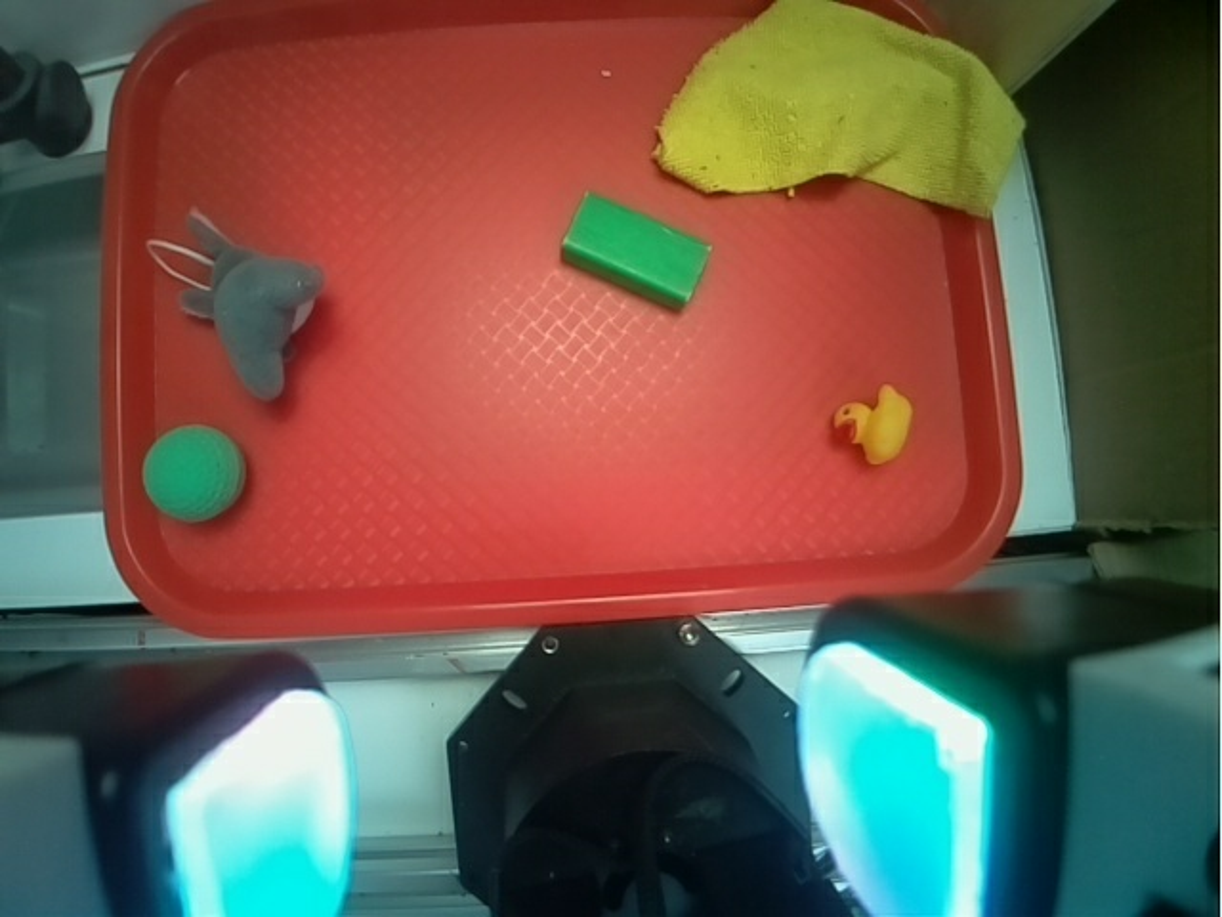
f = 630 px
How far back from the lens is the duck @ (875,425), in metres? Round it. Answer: 0.26 metres
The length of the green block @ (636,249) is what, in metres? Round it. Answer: 0.06 metres
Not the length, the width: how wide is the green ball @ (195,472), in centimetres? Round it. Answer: 4 centimetres
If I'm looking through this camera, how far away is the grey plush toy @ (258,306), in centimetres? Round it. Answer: 23 centimetres
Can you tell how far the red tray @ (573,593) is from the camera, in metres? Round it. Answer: 0.27 metres
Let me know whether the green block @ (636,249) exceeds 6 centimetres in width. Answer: No
